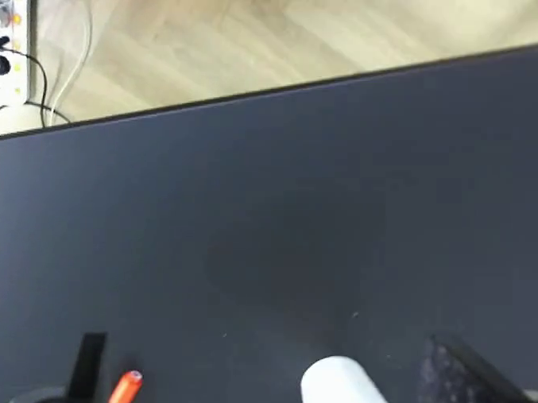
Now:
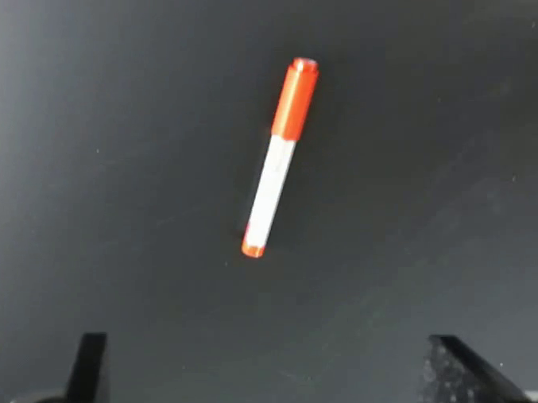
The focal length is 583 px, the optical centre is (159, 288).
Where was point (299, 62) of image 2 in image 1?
[128, 376]
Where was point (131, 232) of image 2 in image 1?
out of view
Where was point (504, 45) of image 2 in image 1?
[256, 397]
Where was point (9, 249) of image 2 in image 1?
out of view
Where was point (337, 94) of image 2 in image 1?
[152, 393]
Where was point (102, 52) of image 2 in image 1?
[8, 330]
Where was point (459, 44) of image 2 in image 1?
[230, 389]
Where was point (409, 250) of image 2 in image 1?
out of view
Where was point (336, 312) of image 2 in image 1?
out of view
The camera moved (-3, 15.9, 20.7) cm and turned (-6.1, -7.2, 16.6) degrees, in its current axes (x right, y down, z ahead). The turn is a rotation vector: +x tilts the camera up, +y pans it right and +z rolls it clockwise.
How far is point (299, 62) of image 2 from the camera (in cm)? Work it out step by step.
Match in image 1: (128, 376)
Lens distortion: small
Without the rotation = (128, 376) rotated by (6.1, 7.2, -16.6) degrees = (218, 309)
Disparity in y = 309 − 62 = 247 px
Pixels from centre = 309 − 288 = 21 px
Depth = (focal length × move down − pixels from centre × move ahead) / disparity = (583 × 15.9 − 21 × 20.7) / 247 = (9269.7 − 434.7) / 247 = 8835 / 247 = 35.8 cm
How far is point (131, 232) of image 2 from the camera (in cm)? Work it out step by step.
Match in image 1: out of view, so can't triangulate
Depth ≈ 43.6 cm
